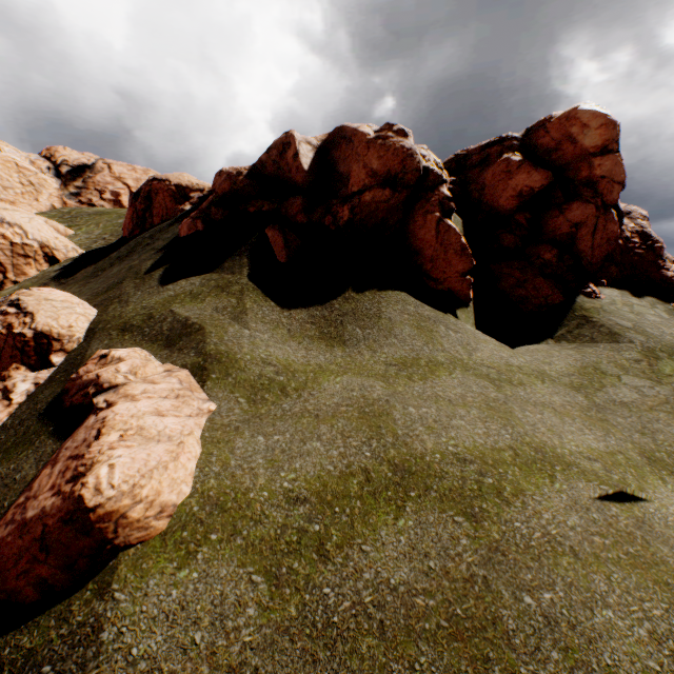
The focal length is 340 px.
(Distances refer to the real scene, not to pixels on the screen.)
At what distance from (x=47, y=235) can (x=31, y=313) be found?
16403 millimetres

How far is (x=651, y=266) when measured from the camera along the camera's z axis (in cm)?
1656

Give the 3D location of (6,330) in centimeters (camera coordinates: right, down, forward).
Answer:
(-842, -17, 859)

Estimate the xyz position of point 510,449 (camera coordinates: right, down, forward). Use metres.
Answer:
(3.33, 2.15, 6.47)

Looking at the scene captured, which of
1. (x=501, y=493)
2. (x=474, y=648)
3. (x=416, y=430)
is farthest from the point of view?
(x=416, y=430)

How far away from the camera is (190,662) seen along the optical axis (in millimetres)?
3660

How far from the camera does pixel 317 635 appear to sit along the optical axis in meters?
4.01

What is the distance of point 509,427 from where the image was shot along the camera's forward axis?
7.04m

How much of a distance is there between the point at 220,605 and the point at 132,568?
1172 millimetres

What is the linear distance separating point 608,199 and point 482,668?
18.9 meters

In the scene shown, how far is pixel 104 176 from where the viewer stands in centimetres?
4816

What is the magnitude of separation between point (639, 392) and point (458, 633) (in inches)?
381

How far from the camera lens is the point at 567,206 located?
15789 millimetres

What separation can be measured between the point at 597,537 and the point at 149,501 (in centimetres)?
656

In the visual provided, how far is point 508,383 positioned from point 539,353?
378cm

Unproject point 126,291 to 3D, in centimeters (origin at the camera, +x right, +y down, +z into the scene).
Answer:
(-664, -145, 1066)

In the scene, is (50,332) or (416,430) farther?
(50,332)

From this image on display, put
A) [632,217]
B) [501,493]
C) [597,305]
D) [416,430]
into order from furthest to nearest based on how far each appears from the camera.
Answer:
[632,217] > [597,305] > [416,430] > [501,493]

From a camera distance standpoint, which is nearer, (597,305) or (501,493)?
(501,493)

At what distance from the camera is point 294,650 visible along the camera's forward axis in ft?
12.8

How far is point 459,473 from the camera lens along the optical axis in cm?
572

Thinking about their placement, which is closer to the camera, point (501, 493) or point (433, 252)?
point (501, 493)

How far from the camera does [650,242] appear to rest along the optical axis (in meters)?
16.9
